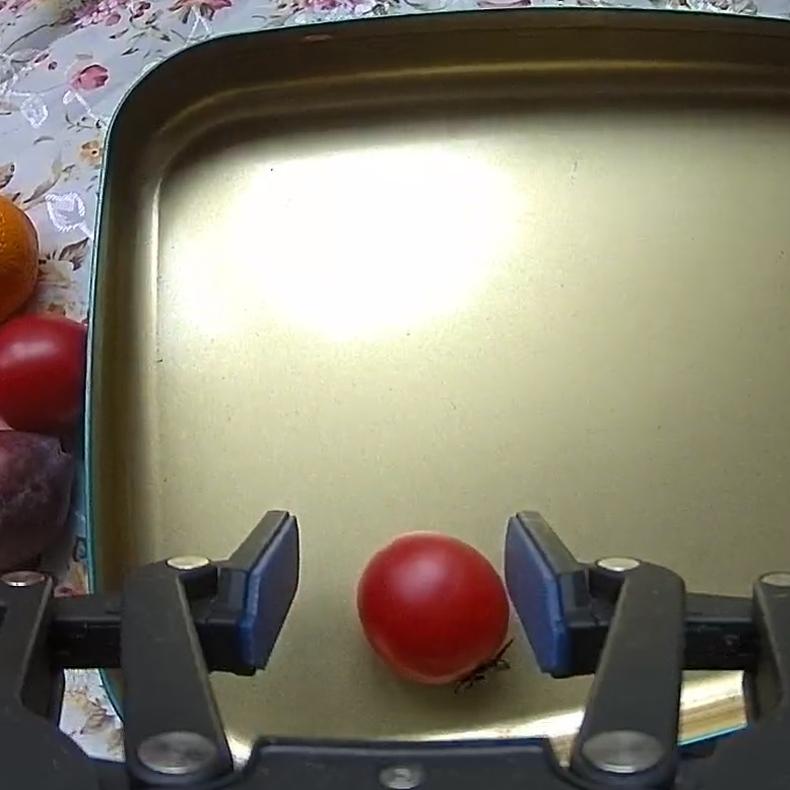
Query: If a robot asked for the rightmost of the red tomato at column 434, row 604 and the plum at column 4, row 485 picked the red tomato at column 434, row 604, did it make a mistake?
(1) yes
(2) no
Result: (2) no
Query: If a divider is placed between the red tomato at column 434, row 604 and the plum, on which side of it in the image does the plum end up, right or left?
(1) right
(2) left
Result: (2) left
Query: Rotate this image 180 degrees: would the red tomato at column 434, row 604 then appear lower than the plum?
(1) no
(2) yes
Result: (1) no
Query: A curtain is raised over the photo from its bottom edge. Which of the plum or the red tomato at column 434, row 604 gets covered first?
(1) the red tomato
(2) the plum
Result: (1) the red tomato
